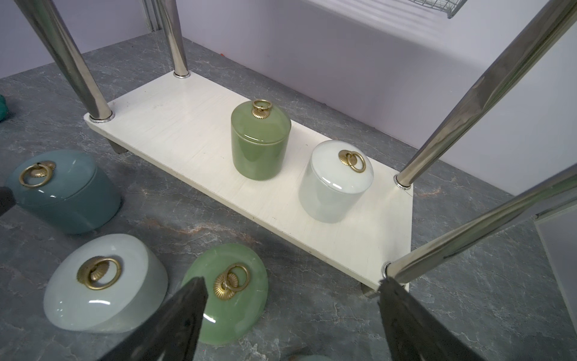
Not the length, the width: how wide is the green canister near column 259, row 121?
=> I'd put it at 68 mm.
